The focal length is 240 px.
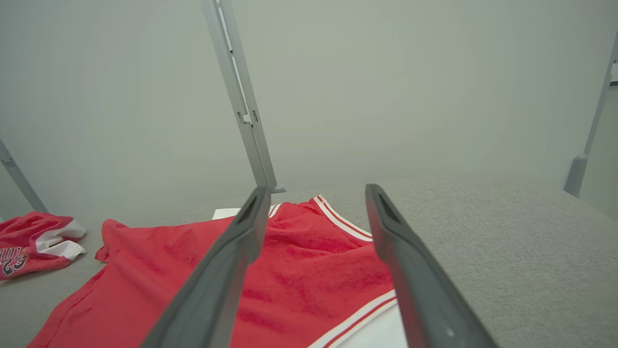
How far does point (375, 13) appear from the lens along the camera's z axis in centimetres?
58.6

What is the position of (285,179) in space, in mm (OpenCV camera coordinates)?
(-78, 21, 809)

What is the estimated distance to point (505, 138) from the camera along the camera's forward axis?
670 millimetres

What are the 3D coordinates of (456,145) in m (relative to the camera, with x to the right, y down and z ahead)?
(0.436, -0.081, 0.694)

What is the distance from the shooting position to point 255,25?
62.8 cm

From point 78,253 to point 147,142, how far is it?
50.5 cm

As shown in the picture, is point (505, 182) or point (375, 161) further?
point (375, 161)

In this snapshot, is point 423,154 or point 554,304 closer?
point 554,304

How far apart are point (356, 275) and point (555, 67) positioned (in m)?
0.776

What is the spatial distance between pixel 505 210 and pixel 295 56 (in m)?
0.581

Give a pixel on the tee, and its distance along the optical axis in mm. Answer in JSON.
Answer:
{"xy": [309, 270], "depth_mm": 256}

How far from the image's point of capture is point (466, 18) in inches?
22.29

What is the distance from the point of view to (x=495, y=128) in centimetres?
66.2

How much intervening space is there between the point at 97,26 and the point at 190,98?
33.1 cm

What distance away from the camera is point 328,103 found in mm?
689

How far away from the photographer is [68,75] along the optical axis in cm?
73.0

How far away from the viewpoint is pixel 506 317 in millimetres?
202
